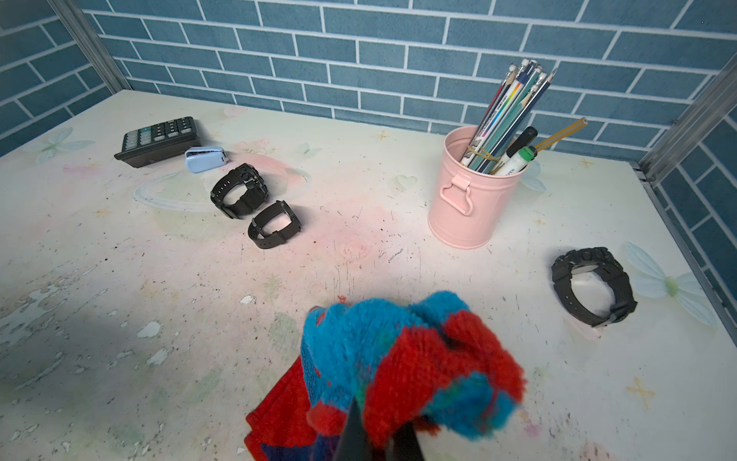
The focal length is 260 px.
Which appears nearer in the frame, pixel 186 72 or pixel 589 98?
pixel 589 98

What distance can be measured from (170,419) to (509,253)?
0.415 meters

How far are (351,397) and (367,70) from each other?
0.554 m

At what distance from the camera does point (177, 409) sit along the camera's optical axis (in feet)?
0.789

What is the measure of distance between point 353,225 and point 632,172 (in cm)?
51.9

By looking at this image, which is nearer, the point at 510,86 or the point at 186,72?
the point at 510,86

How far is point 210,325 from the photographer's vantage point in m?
0.289

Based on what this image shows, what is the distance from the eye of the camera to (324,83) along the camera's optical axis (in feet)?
1.798

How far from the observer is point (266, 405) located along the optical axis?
0.239 m

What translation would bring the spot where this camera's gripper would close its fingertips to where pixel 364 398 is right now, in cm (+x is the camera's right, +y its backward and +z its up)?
(-0.3, 1.8, 0.6)

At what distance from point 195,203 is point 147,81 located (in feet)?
1.585

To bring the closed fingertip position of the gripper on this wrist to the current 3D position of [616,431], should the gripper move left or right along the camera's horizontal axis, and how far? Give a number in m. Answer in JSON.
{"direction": "right", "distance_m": 0.223}

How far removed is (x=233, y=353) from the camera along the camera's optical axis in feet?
0.891

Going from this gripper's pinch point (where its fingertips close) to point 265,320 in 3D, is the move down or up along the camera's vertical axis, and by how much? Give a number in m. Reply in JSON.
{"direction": "down", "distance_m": 0.035}

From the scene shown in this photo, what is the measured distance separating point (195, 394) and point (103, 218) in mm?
313

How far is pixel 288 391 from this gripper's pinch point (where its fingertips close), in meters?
0.185

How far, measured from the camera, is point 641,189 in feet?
1.459

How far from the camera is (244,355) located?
27.0 centimetres

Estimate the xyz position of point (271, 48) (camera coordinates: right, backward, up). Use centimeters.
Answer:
(-20.2, -52.1, 35.8)

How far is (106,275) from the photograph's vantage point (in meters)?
0.325

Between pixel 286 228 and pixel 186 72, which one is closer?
pixel 286 228

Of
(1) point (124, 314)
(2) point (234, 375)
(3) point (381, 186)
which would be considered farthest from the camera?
(3) point (381, 186)

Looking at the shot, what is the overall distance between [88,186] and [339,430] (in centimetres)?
58.0

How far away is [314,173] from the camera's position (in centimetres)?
45.3

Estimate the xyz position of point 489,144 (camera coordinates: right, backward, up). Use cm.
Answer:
(13.8, -30.3, 10.3)

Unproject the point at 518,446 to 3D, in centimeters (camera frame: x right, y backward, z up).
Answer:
(12.9, -22.9, -17.1)

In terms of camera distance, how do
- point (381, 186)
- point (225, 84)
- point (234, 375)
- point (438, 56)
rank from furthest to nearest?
point (225, 84)
point (438, 56)
point (381, 186)
point (234, 375)
